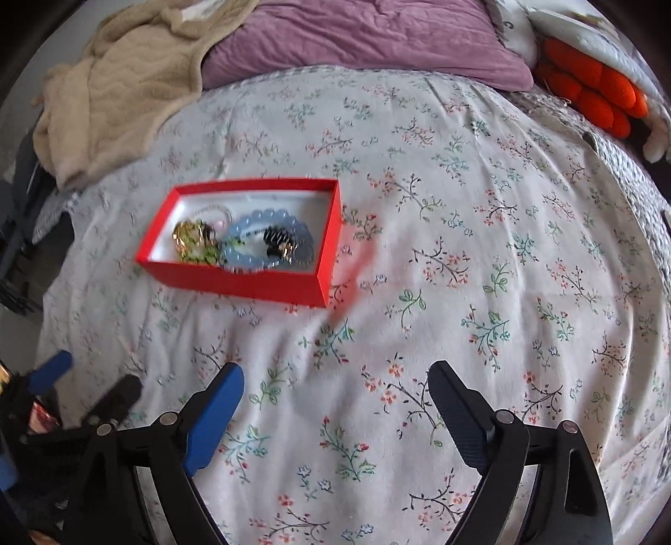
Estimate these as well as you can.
Q1. How far back from the lens is the spot at pixel (345, 116)? Measure in centimetres. Digits only.
A1. 29.7

Q2. Looking at this photo, what's the depth of the spot at pixel (302, 349)? Measure in centimetres. Digits only.
A2. 19.7

Q3. Estimate the distance from the camera to the spot at pixel (439, 157). Measure in centimetres. Digits only.
A3. 26.5

Q4. What is the distance between the camera and the spot at pixel (352, 247)? Measure in centimetres. Digits only.
A4. 23.6

Q5. How far back from the lens is the spot at pixel (431, 340)? Measure in centimetres. Digits only.
A5. 18.7

